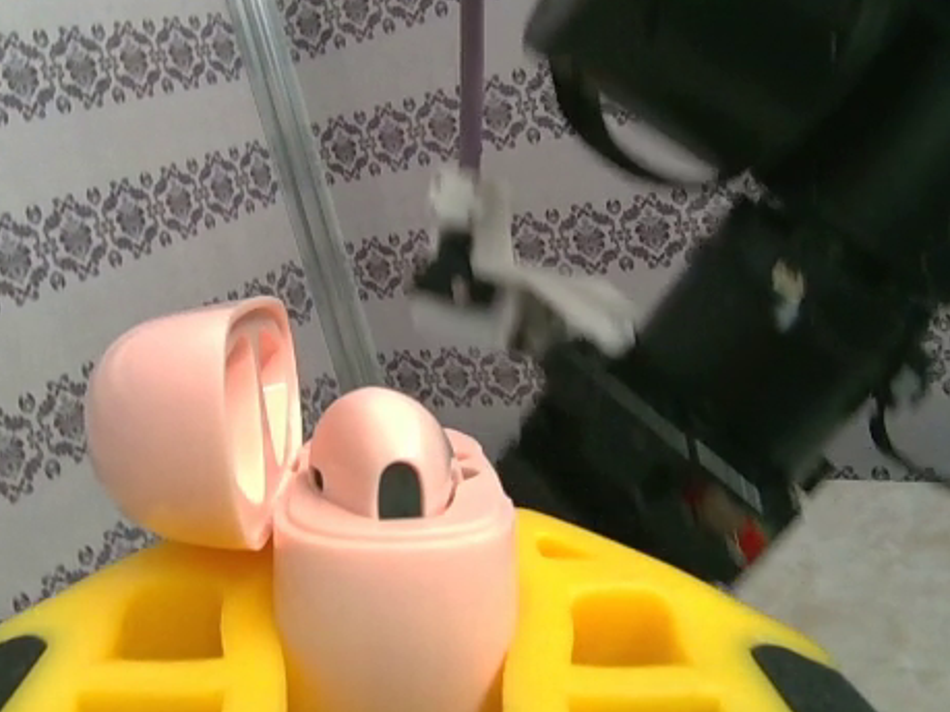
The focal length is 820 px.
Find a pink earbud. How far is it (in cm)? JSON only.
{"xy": [383, 462], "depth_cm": 6.8}
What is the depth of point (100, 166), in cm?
69.6
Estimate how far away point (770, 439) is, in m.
0.194
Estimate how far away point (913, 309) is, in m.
0.183
